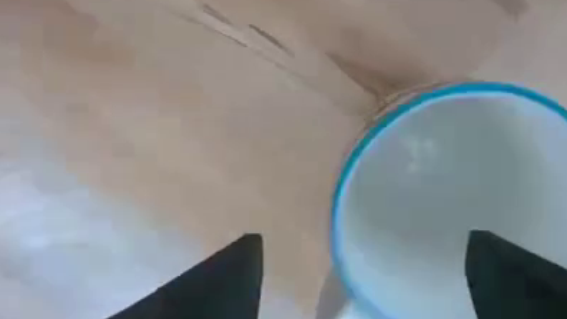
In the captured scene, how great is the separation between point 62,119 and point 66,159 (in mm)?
23

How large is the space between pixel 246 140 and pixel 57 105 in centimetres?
10.8

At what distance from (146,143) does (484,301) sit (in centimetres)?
21.5

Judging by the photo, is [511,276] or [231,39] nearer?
[511,276]

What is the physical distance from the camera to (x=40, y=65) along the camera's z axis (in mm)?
265

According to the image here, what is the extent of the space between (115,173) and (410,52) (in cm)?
17.8

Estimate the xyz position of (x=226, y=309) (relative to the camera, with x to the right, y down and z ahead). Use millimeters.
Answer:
(-9, 25, 77)

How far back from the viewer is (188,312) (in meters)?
0.067

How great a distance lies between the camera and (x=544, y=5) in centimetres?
22.5

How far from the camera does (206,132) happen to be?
0.262 metres

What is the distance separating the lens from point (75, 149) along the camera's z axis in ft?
0.896

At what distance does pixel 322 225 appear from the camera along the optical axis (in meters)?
0.266

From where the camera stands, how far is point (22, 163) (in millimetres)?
279

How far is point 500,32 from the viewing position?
231 millimetres

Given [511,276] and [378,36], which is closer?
[511,276]

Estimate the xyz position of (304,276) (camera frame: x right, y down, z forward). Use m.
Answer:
(0.013, 0.070, 0.274)

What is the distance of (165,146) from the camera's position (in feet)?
0.874

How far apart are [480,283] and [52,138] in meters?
0.251

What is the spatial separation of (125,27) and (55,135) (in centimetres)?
7.5

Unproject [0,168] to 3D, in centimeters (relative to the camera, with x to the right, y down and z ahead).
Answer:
(-16.4, 0.5, 28.1)
